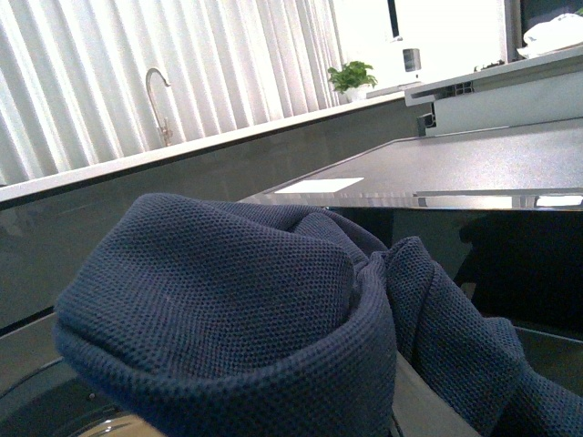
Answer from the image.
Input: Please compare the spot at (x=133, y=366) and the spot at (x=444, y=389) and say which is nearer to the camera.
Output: spot at (x=133, y=366)
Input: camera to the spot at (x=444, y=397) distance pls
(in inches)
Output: 3.1
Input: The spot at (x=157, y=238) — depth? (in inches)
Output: 2.7
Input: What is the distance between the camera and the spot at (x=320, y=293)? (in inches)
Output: 2.7
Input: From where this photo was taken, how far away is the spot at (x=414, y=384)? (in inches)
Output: 2.6
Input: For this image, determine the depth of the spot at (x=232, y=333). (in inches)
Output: 2.6
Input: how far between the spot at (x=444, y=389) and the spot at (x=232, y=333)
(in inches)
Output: 2.0
